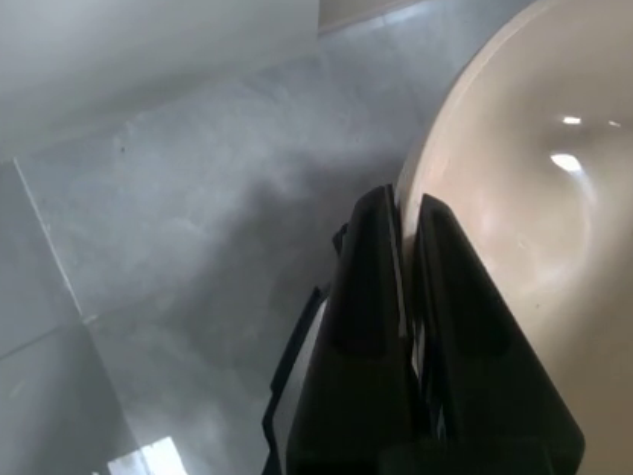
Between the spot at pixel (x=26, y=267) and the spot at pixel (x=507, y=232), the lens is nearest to the spot at pixel (x=507, y=232).
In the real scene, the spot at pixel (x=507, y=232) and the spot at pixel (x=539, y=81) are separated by 48 millimetres, point to point.
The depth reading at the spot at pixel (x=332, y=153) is 703 millimetres.
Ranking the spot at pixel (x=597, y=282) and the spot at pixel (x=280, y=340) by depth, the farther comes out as the spot at pixel (x=280, y=340).
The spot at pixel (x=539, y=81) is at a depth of 137 millimetres.
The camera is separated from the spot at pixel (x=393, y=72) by 692 millimetres.
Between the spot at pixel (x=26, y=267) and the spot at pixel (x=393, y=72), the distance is 538 millimetres.
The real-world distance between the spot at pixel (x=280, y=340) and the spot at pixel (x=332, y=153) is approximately 281 millimetres.
